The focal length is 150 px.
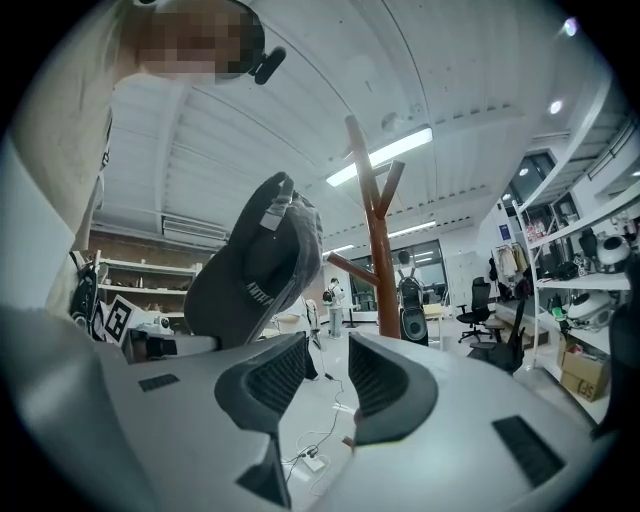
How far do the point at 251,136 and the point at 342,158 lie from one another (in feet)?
3.64

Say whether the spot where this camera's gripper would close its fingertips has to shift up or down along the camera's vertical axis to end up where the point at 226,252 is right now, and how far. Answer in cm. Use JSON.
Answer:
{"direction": "up", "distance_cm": 6.3}

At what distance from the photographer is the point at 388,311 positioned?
0.704 ft

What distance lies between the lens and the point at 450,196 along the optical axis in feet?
8.24

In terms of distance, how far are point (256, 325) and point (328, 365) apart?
2.86 meters

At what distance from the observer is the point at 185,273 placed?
252.5cm

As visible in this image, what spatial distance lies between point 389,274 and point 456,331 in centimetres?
408.6

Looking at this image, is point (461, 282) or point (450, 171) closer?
point (450, 171)

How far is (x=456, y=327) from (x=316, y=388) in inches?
137.24

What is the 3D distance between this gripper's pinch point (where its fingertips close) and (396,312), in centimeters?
16.4

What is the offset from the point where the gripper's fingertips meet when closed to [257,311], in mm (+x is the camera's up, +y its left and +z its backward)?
(-19, 84, -86)

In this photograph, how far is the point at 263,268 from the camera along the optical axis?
8.03 inches

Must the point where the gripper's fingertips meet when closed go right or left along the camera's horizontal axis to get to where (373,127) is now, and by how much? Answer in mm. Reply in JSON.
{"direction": "right", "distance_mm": 543}

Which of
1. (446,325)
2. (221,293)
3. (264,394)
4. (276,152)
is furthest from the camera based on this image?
(446,325)

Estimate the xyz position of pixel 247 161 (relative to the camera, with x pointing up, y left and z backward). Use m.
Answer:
(1.232, 0.951, -1.579)

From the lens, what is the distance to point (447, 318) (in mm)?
3455

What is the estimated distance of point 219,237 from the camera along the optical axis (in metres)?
2.96

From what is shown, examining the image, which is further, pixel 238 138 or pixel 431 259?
pixel 431 259

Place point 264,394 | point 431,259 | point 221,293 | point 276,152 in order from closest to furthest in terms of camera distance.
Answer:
point 264,394 < point 221,293 < point 276,152 < point 431,259

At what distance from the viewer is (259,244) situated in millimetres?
209

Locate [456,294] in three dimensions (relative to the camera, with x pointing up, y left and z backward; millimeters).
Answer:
(-986, -3753, -3380)

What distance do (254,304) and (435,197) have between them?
144.05 inches

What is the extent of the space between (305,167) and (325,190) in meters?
0.58

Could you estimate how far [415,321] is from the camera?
182.0cm

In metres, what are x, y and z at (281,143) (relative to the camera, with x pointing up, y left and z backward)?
(1.307, 0.471, -1.418)

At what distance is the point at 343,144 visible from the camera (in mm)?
1496

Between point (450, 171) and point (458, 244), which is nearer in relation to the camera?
point (450, 171)
